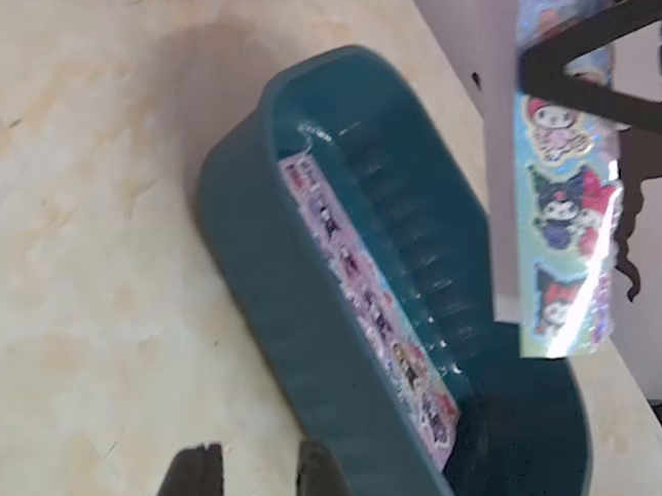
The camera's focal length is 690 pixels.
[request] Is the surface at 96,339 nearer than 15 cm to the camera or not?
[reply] no
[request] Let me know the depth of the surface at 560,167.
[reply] I'd say 26.0 cm.
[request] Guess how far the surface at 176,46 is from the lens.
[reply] Somewhere near 36.5 cm.
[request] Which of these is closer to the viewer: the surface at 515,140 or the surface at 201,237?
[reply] The surface at 515,140, it seems.
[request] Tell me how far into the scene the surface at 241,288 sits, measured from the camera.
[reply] 33.0 cm from the camera.
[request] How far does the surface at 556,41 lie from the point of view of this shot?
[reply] Its depth is about 24.7 cm.
